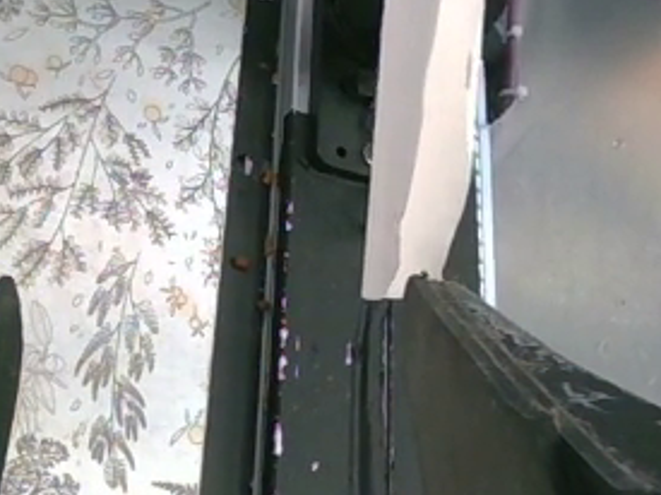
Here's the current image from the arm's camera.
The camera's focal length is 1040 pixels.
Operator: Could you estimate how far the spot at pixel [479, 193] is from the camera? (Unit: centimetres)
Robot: about 60.4 centimetres
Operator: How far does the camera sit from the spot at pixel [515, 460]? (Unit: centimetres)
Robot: about 9.8 centimetres
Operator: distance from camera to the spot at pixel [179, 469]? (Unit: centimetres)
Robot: about 46.7 centimetres
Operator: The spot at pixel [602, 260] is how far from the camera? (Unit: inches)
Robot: about 25.2 inches
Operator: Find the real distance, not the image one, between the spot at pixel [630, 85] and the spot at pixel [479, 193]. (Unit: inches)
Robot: about 6.8 inches
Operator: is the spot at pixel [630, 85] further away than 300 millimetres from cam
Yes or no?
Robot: yes
